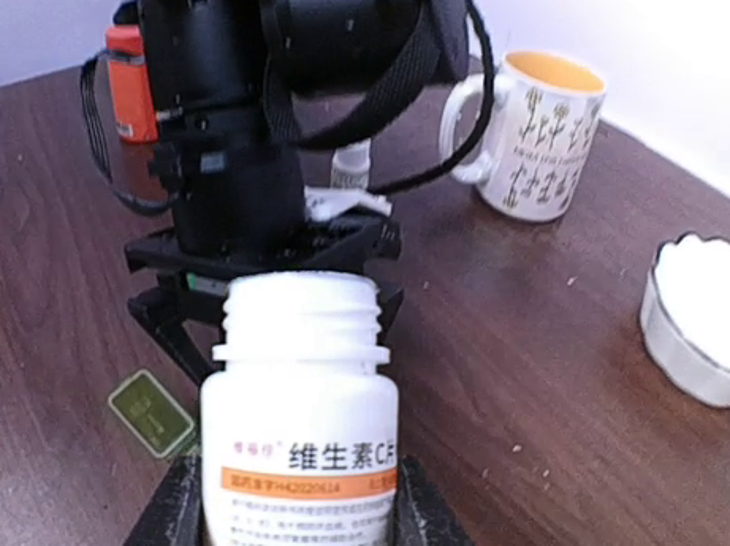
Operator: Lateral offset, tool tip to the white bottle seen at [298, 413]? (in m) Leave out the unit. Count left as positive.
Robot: 0.001
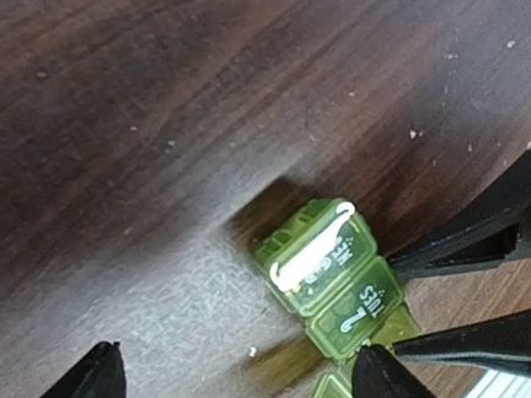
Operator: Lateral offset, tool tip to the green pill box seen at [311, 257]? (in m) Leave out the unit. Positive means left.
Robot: -0.025
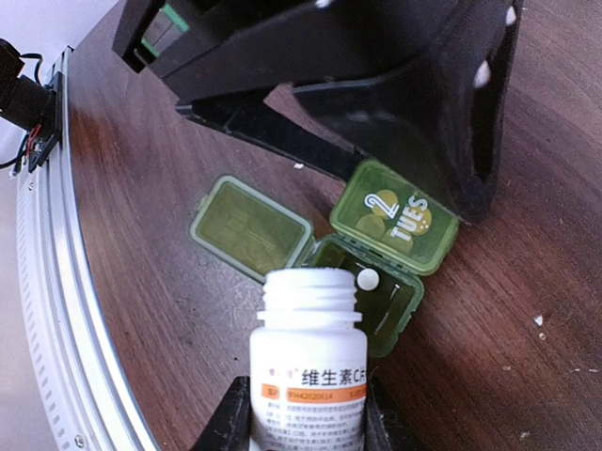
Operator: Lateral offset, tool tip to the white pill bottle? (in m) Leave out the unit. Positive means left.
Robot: 0.001
